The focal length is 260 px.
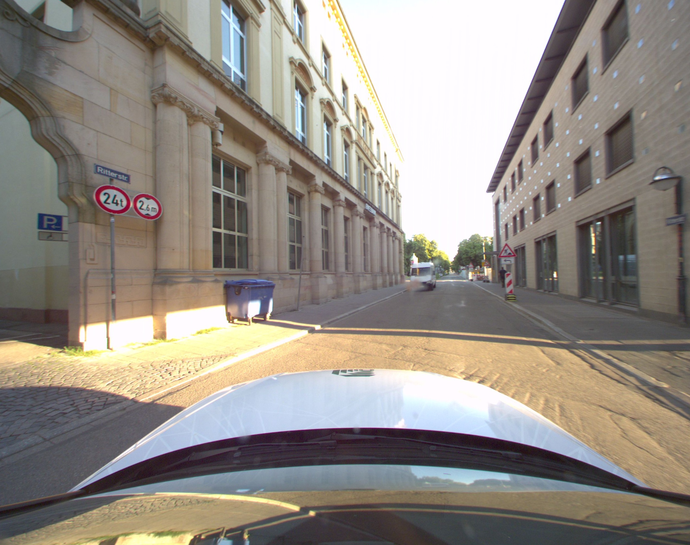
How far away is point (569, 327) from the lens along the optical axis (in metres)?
6.82

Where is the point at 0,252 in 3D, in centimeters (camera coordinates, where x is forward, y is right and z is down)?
(940, -1273, -65)

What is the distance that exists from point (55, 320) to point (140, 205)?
561 cm

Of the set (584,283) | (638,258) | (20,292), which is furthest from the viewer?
(584,283)

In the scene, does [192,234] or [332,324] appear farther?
[332,324]

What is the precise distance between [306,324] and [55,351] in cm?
535

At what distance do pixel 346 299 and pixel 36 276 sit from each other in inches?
474

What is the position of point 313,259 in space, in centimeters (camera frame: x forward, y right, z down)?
(1308, -185, -55)

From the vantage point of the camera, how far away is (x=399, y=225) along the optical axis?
35021 millimetres

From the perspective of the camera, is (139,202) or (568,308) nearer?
(139,202)

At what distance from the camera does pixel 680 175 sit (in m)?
6.01

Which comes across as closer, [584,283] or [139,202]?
[139,202]

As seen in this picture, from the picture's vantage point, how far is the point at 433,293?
18676mm

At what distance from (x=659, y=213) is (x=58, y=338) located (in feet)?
50.3

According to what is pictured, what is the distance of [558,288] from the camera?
43.1 feet

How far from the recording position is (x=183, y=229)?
6.47 m

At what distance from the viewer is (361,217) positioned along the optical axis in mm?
19222

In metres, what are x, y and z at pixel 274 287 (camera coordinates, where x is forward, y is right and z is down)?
(8.71, -2.53, 0.54)

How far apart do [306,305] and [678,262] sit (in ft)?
38.4

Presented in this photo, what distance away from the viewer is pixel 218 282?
7.30 metres

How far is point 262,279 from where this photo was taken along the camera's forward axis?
8.17m

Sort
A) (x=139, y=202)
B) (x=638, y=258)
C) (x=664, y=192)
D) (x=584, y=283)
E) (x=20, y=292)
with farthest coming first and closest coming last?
(x=584, y=283) → (x=20, y=292) → (x=638, y=258) → (x=664, y=192) → (x=139, y=202)

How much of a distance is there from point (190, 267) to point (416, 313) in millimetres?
7559
